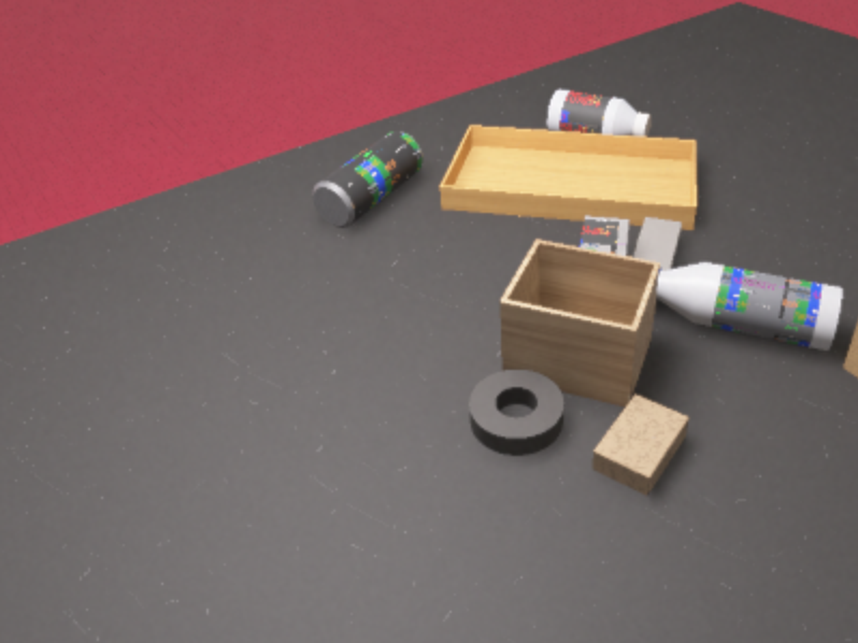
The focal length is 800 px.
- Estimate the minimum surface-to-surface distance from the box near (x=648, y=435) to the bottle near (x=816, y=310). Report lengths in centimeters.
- 10.8 centimeters
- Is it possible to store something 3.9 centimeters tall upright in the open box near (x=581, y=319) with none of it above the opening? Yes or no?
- yes
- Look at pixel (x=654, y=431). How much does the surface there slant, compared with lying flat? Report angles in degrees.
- 0 degrees
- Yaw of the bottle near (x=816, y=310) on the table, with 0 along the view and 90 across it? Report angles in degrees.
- 62 degrees
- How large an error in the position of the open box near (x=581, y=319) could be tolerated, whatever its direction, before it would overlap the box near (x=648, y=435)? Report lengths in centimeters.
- 0.7 centimeters
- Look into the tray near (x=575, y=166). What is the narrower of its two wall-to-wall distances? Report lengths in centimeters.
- 14.0 centimeters
